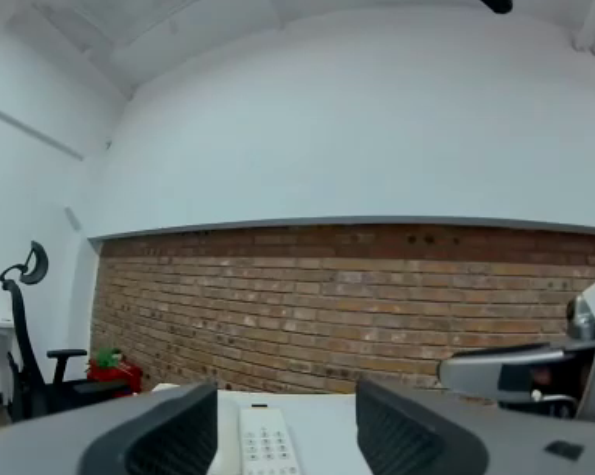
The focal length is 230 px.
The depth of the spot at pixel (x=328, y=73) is 1183 mm.
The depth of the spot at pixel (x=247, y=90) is 1344 mm.
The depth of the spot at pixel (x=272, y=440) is 341 mm.
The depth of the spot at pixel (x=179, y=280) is 1252 mm.
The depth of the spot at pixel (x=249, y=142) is 1195 mm.
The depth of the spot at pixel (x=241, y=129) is 1244 mm.
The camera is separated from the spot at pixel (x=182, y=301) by 1199 mm.
